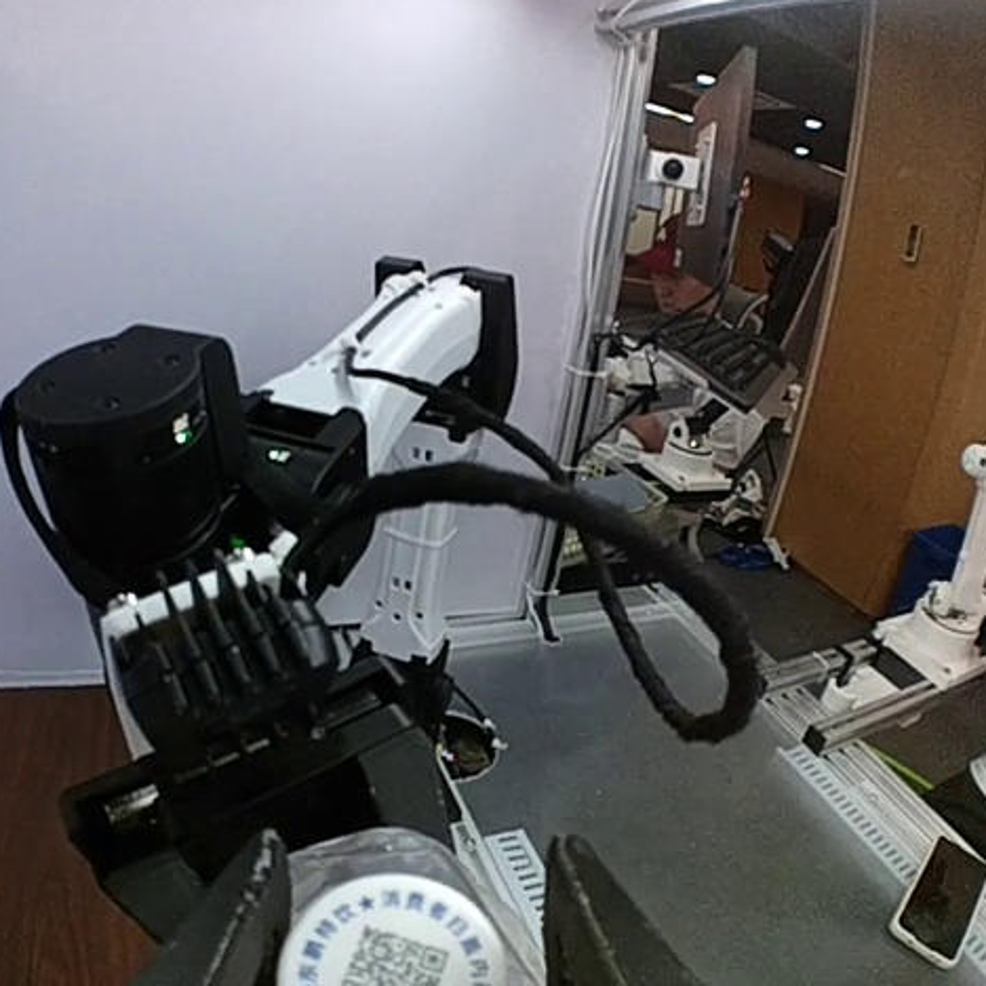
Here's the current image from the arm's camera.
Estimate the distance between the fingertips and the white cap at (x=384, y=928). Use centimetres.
2.0 centimeters
